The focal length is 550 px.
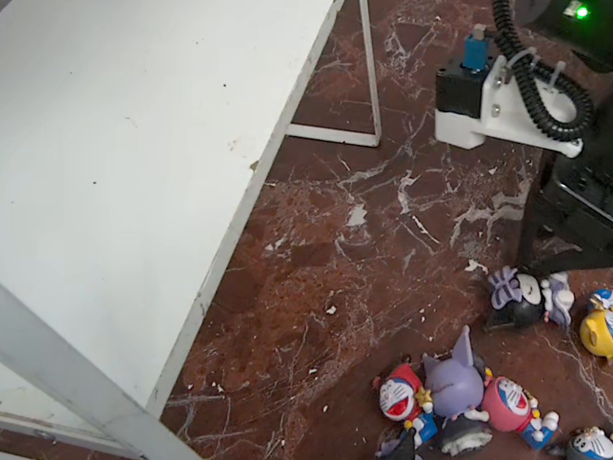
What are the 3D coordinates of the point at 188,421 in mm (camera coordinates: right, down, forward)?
(-69, 113, 382)

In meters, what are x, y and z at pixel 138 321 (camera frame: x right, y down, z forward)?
(-0.061, 0.032, 0.232)

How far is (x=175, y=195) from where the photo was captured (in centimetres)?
26.4

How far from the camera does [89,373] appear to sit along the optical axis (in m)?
0.176

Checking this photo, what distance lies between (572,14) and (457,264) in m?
0.219

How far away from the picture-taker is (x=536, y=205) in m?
0.298

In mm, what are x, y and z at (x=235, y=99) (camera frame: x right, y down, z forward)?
(-33, -63, 292)

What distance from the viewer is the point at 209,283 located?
24.0 cm

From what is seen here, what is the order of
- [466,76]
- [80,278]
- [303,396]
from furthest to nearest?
[303,396] → [466,76] → [80,278]

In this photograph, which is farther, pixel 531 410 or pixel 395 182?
pixel 395 182

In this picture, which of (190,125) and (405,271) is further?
(405,271)

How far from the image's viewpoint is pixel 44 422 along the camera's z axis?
0.218m

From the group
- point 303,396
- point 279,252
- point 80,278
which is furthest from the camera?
point 279,252

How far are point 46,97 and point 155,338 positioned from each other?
0.514 ft

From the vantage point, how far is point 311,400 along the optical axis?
37.0 cm

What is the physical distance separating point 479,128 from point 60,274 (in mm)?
217

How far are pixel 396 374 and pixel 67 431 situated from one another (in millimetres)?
186

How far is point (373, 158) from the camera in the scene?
47.1cm

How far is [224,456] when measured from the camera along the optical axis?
36.4 centimetres

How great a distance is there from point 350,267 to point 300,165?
108 mm

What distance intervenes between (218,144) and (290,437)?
183 millimetres

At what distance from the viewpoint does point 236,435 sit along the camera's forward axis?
369mm
